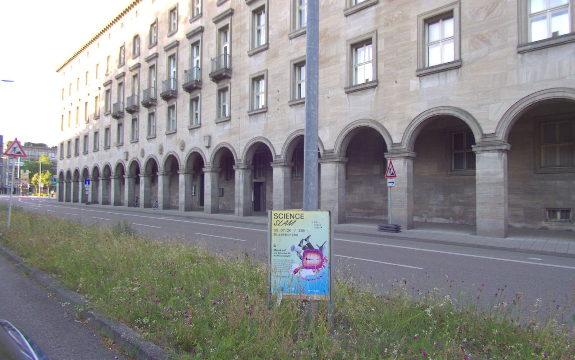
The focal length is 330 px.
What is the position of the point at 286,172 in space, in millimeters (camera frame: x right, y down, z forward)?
(-85, -431, 19439)

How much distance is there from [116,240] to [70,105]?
48.3m

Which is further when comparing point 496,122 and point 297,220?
point 297,220

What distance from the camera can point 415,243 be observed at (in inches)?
456

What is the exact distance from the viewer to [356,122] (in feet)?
52.6

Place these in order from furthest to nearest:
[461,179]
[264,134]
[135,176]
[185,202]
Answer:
[135,176] → [185,202] → [264,134] → [461,179]

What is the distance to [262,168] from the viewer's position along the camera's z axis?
26.0m

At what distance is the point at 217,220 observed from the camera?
20630 mm

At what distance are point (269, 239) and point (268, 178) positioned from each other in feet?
44.0

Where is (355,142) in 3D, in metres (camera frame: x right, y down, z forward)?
(4.14, -2.19, 20.09)

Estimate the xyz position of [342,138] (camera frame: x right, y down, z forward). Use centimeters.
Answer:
(277, -199, 1659)

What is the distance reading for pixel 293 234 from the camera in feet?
45.2

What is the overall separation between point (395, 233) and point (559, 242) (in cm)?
528

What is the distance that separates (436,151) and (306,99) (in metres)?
15.2

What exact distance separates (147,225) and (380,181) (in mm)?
12649

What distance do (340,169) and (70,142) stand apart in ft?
150

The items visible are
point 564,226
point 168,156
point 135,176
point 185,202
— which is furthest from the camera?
point 135,176

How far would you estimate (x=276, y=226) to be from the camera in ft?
56.2

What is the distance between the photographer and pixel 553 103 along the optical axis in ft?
44.8

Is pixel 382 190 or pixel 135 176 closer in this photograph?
pixel 382 190

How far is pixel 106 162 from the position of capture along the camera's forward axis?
126 feet

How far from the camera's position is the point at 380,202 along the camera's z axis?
739 inches

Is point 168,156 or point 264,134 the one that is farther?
point 168,156
